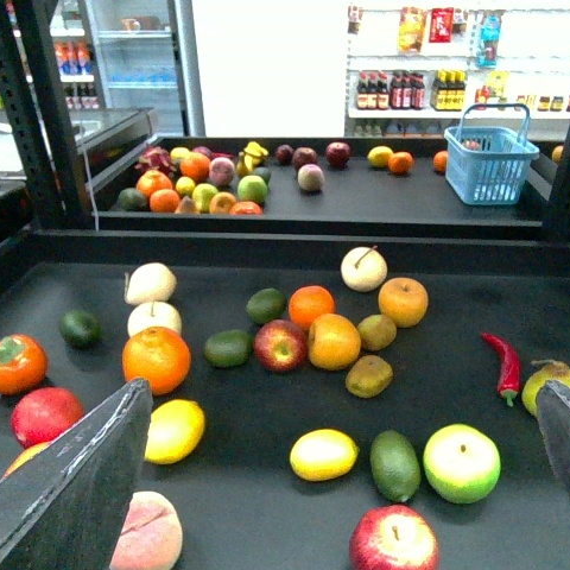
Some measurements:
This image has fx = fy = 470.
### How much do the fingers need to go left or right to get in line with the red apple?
Right 7.5 centimetres

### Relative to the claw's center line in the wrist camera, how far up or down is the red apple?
Down 33.9 centimetres

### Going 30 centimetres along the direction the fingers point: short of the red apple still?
No

